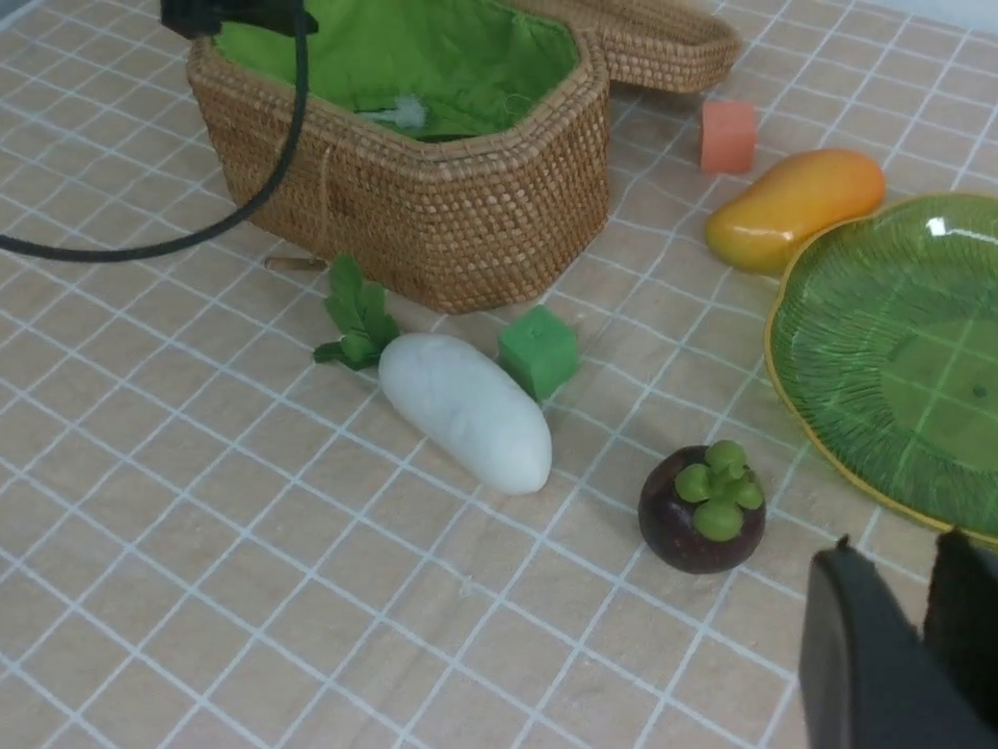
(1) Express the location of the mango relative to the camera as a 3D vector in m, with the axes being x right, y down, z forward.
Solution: (0.182, -0.126, 0.590)
